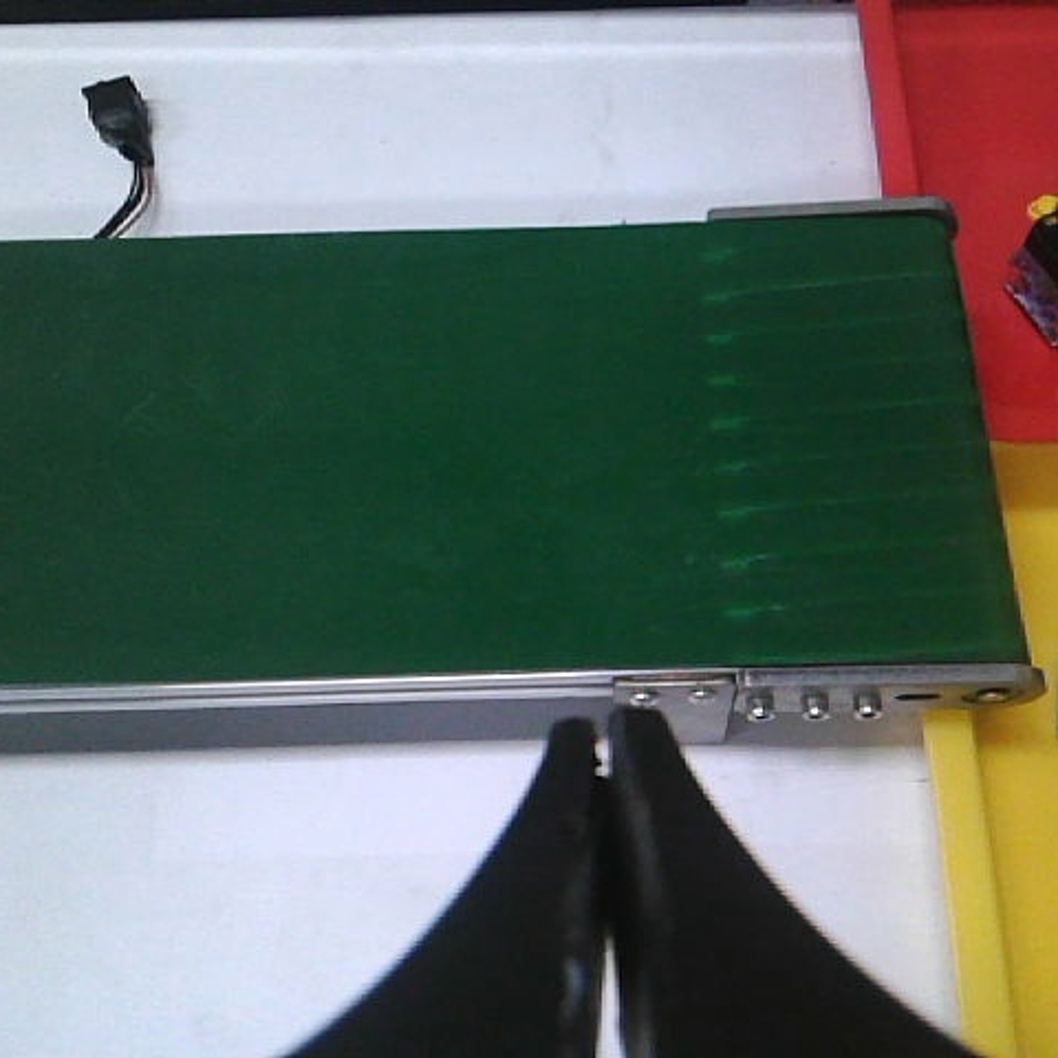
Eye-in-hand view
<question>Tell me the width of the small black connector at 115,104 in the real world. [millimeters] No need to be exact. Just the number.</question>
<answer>21</answer>
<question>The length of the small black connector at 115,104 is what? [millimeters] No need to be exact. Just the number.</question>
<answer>36</answer>
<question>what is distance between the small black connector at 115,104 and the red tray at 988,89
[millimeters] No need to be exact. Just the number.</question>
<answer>363</answer>
